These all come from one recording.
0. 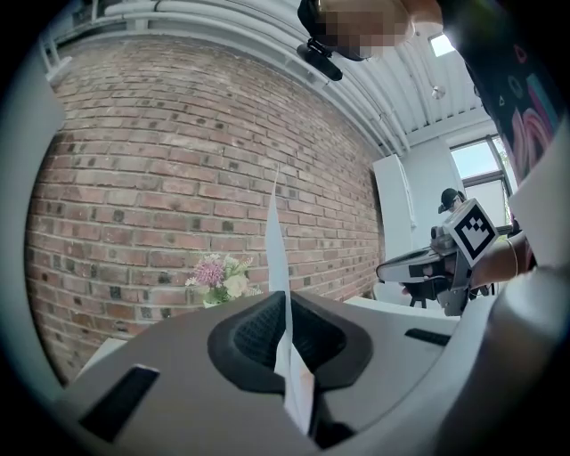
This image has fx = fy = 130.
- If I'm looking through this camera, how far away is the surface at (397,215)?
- Around 107.5 centimetres.
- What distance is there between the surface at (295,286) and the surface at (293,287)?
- Looks like 1.0 centimetres.
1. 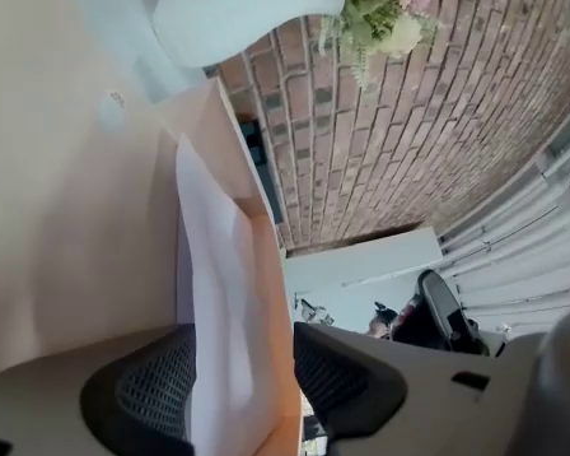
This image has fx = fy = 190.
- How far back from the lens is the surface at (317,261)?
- The surface at (317,261) sits about 149.0 centimetres away.
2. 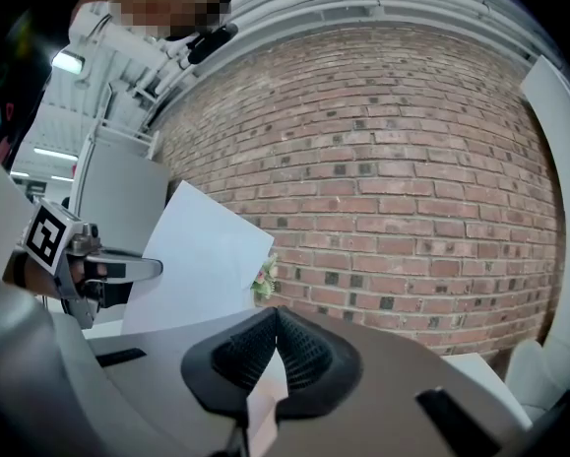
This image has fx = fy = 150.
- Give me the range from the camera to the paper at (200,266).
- The camera is 21.4 centimetres from the paper at (200,266).
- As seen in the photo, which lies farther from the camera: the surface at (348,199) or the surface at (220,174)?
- The surface at (220,174) is further away.
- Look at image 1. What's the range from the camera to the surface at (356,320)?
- Roughly 155.7 centimetres.
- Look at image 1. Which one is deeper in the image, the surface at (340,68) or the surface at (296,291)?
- The farther one is the surface at (296,291).
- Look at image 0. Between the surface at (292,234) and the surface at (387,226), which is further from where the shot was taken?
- I think the surface at (387,226).
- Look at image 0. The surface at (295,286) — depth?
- 58.4 centimetres.
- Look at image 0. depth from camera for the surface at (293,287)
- The camera is 57.9 centimetres from the surface at (293,287).
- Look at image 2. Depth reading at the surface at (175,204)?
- Depth: 19.7 centimetres.
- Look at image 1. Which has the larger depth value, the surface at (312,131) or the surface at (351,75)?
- The surface at (312,131) is the more distant one.
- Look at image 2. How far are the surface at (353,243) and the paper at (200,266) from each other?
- Close to 42.4 centimetres.
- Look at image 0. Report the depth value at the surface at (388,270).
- I'd say 18.1 centimetres.
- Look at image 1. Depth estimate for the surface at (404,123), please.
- It's about 53.0 centimetres away.
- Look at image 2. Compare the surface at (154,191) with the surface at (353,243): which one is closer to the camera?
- It looks like the surface at (353,243) is nearer.
